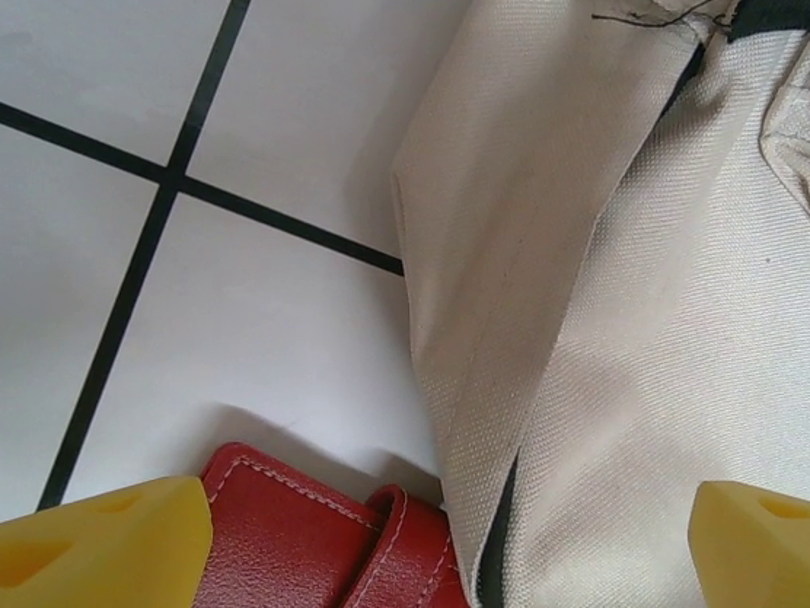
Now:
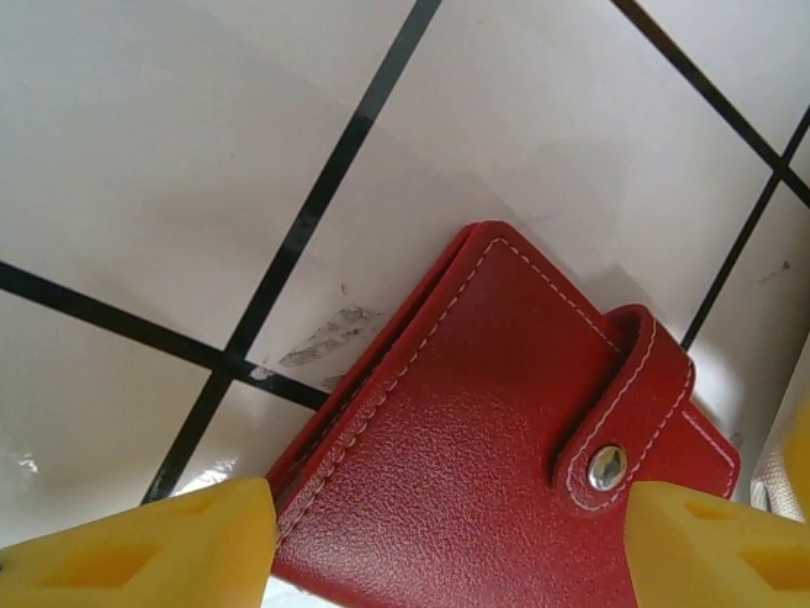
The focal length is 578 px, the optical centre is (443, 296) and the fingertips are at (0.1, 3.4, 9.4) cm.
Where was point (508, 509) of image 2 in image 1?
out of view
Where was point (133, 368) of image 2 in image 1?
out of view
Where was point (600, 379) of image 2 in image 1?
[359, 561]
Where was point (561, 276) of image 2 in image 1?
[304, 480]
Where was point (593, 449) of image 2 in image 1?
out of view
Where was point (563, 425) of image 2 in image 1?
out of view
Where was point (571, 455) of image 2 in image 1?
out of view
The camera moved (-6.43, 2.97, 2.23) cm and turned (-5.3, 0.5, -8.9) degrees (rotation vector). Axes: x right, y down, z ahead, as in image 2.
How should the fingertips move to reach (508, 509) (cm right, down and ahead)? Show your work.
Match in image 1: out of view, so can't triangulate
Depth ≈ 11.6 cm
Right of the camera = (x − centre x) × depth / focal length = (508 − 443) × 11.6 / 578 = 1.3 cm
Down from the camera = (y − centre y) × depth / focal length = (509 − 296) × 11.6 / 578 = 4.3 cm
From the fingertips = (right, down, depth) − fingertips = (1.3, 4.3, 11.6) − (0.1, 3.4, 9.4) = (1.2, 0.9, 2.2) cm
Between the fingers? no
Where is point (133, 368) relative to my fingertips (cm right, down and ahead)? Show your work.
Match in image 1: out of view, so can't triangulate
Depth ≈ 9.5 cm
Right of the camera = (x − centre x) × depth / focal length = (133 − 443) × 9.5 / 578 = -5.1 cm
Down from the camera = (y − centre y) × depth / focal length = (368 − 296) × 9.5 / 578 = 1.2 cm
From the fingertips = (right, down, depth) − fingertips = (-5.1, 1.2, 9.5) − (0.1, 3.4, 9.4) = (-5.2, -2.2, 0.1) cm
Between the fingers? no
